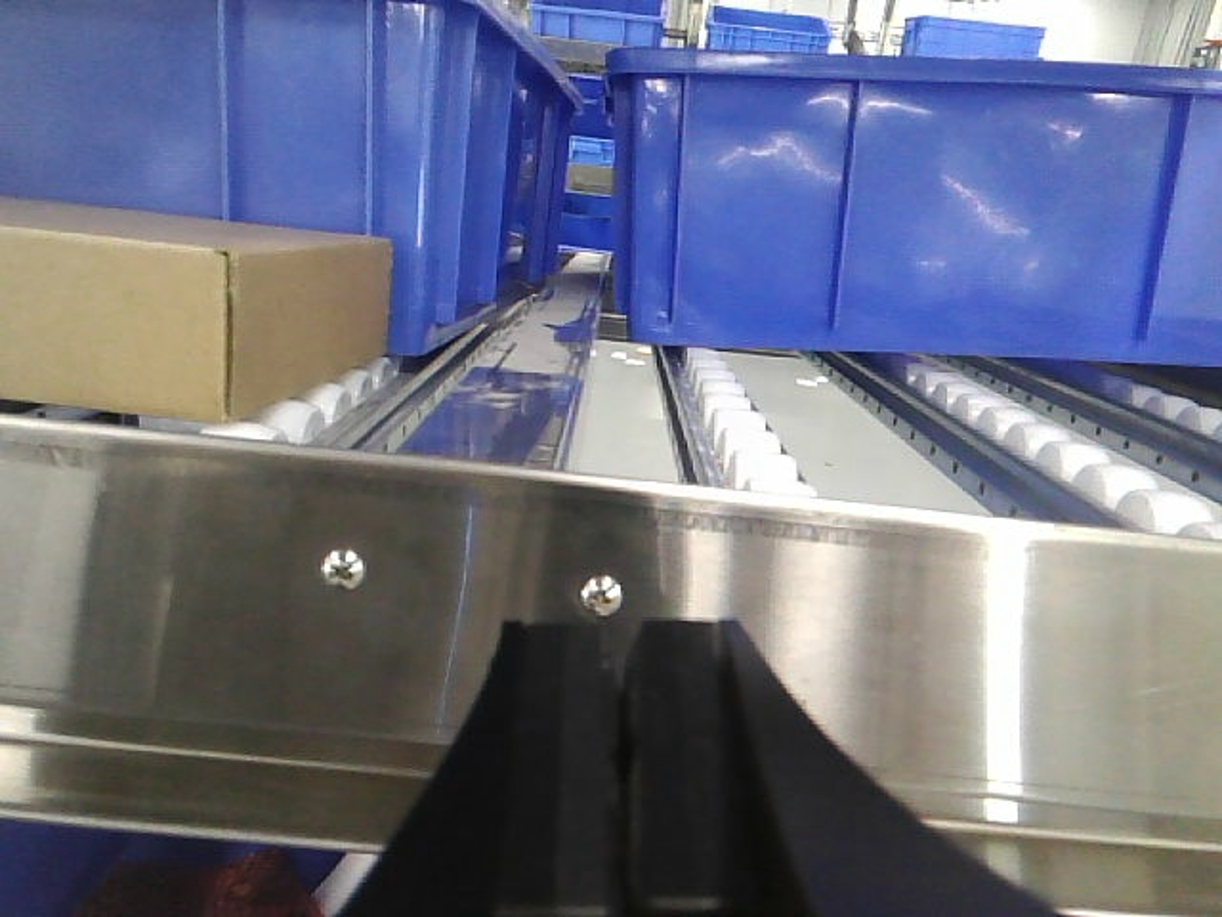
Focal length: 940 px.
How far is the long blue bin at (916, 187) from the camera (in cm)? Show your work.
Real size: about 16.9 cm
Endpoints: (910, 349), (921, 59)
Size in pixels = sqrt((921 - 910)^2 + (349 - 59)^2) = 290 px
Depth = focal length * real size / size in pixels = 940 * 16.9 / 290 = 54.8 cm
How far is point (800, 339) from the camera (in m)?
0.59
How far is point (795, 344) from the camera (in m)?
0.60
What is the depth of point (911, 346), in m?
0.59
